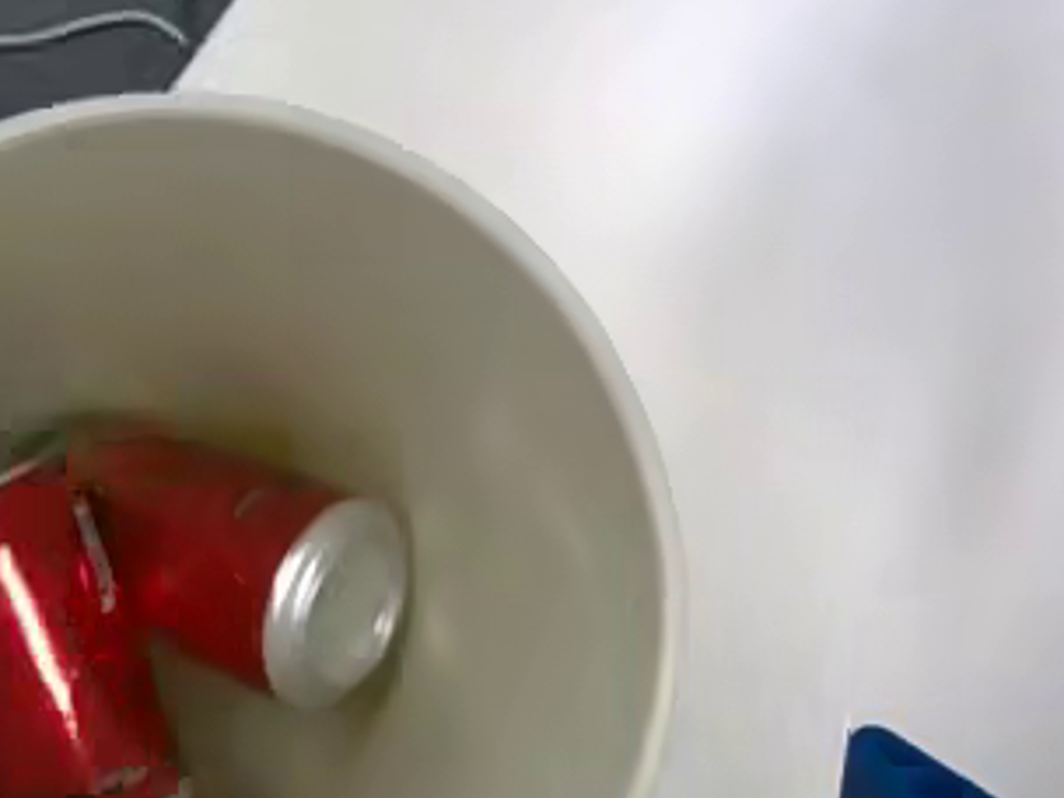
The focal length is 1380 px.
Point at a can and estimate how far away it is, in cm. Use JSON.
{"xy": [292, 589], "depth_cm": 40.2}
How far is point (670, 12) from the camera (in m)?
0.650
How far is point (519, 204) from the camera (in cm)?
59.8
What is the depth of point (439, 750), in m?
0.393
